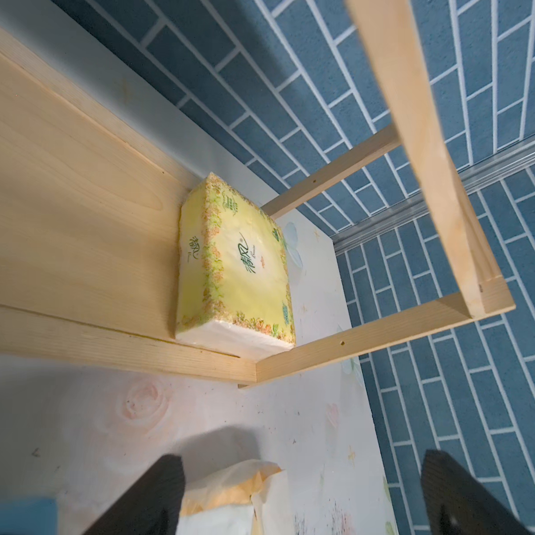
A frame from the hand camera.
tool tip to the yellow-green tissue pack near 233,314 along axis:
11 cm.
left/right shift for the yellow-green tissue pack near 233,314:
5 cm to the left.
